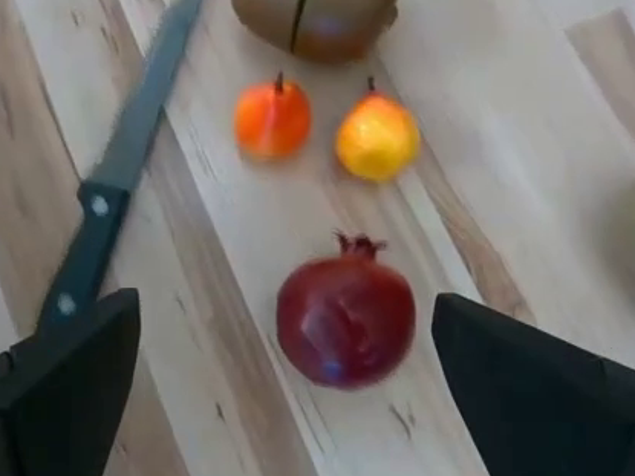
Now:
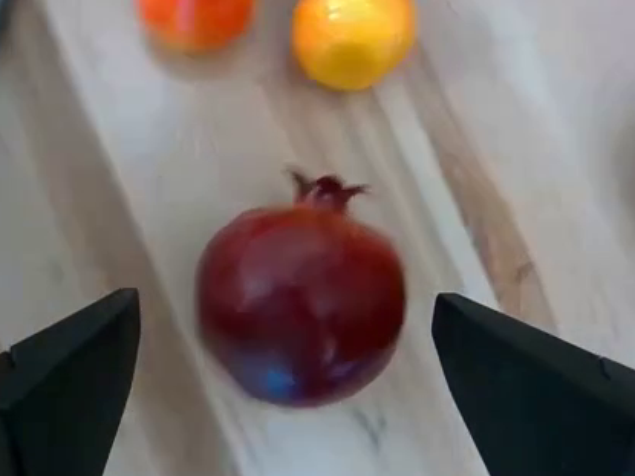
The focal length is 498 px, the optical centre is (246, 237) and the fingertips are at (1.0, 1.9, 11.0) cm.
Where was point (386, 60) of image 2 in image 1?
[399, 160]
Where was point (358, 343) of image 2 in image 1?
[383, 343]
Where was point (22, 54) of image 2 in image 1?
[160, 166]
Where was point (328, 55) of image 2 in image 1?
[359, 159]
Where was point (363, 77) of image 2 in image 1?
[384, 170]
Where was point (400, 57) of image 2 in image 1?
[409, 157]
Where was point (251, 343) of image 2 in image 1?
[313, 342]
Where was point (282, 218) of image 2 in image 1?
[332, 264]
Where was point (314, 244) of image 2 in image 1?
[352, 278]
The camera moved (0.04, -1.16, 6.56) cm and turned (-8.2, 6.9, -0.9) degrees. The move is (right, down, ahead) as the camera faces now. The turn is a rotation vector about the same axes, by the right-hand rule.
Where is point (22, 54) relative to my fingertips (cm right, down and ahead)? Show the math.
Match in image 1: (160, 166)
Lens distortion: small
With the camera's turn undone = (160, 166) rotated by (8.2, -6.9, 0.9) degrees = (94, 86)
Parallax in x = 94 − 22 = 72 px
Pixels from centre = 94 − 246 = -152 px
Depth = (focal length × move right − pixels from centre × move ahead) / parallax = (498 × 0.04 − (-152) × 6.56) / 72 = (19.92 − (-997.12)) / 72 = 1017.04 / 72 = 14.1 cm
Right of the camera = (x − centre x) × depth / focal length = (22 − 246) × 14.1 / 498 = -6.3 cm
Down from the camera = (y − centre y) × depth / focal length = (54 − 237) × 14.1 / 498 = -5.2 cm
Offset = (right, down, depth) − fingertips = (-6.3, -5.2, 14.1) − (1.0, 1.9, 11.0) = (-7.3, -7.1, 3.1) cm
Between the fingers? no
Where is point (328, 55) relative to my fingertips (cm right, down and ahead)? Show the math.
Match in image 1: (359, 159)
Lens distortion: small
With the camera's turn undone = (359, 159) rotated by (8.2, -6.9, 0.9) degrees = (302, 87)
Parallax in y = 87 − 55 = 32 px
Pixels from centre = 87 − 237 = -150 px
Depth = (focal length × move down − pixels from centre × move ahead) / parallax = (498 × (-1.16) − (-150) × 6.56) / 32 = (-577.68 − (-984)) / 32 = 406.32 / 32 = 12.7 cm
Right of the camera = (x − centre x) × depth / focal length = (328 − 246) × 12.7 / 498 = 2.1 cm
Down from the camera = (y − centre y) × depth / focal length = (55 − 237) × 12.7 / 498 = -4.6 cm
Offset = (right, down, depth) − fingertips = (2.1, -4.6, 12.7) − (1.0, 1.9, 11.0) = (1.1, -6.5, 1.7) cm
Between the fingers? no
